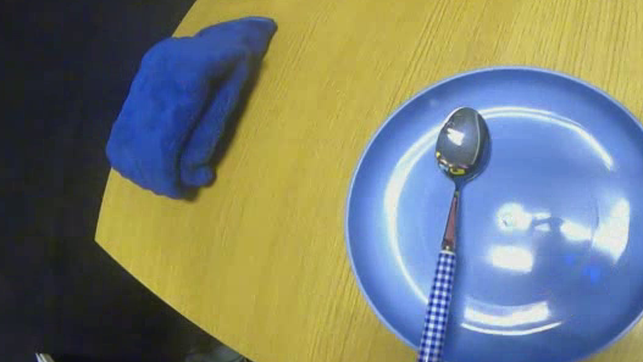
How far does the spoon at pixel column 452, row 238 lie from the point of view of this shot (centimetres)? The camera is 22.7 cm from the spoon at pixel column 452, row 238.
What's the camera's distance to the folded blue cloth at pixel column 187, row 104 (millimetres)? Approximately 344 mm.
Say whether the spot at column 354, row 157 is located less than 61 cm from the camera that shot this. yes
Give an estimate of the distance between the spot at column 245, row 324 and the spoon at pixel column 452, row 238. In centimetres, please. 20.8 cm or so.
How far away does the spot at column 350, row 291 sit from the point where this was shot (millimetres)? 280 mm.
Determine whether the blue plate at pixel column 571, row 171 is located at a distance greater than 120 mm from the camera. yes
